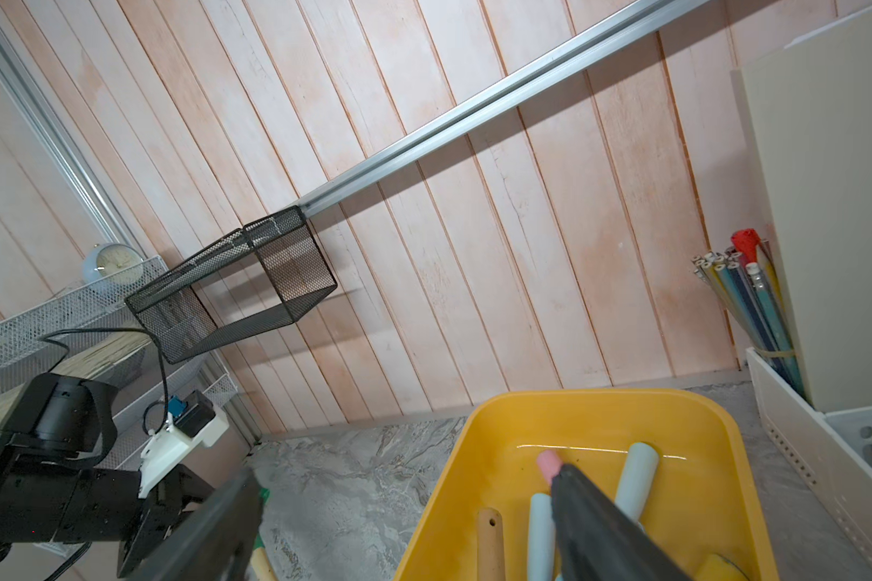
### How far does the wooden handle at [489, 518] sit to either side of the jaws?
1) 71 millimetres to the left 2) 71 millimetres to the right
2)

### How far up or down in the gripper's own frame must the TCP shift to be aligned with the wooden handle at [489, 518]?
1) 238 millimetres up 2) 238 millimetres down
2)

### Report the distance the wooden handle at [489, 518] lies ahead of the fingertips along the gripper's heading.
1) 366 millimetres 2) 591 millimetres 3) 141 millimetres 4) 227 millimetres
3)

